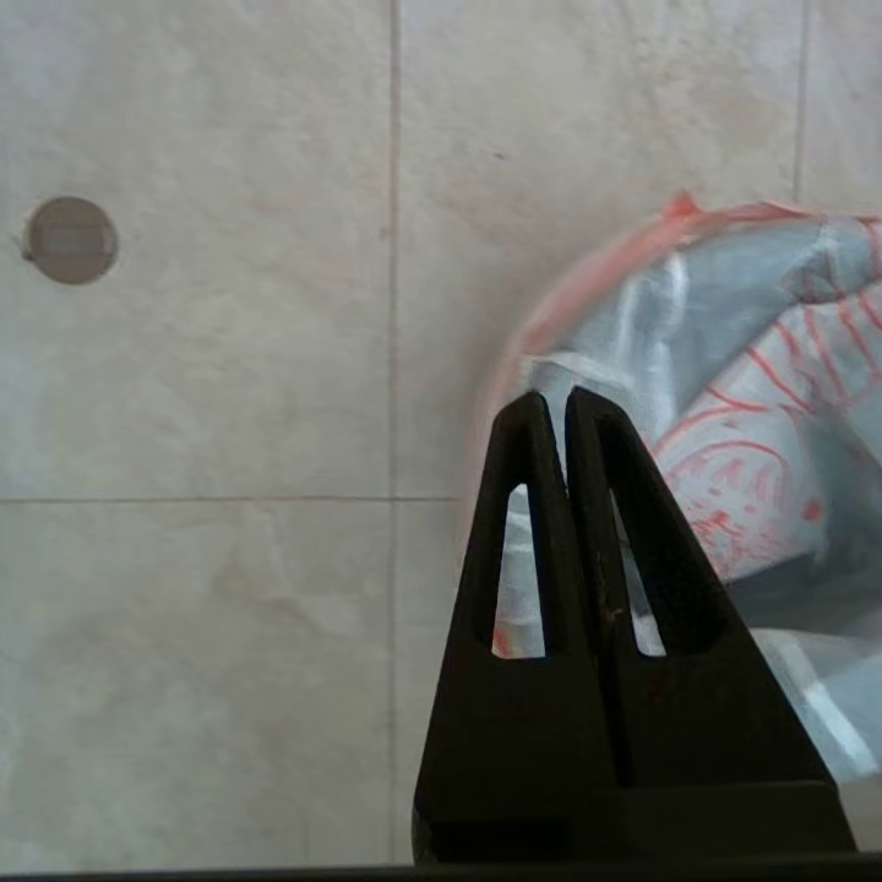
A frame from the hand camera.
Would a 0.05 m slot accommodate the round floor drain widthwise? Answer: No
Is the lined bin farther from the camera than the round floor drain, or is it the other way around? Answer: Of the lined bin and the round floor drain, the one with the larger depth is the round floor drain.
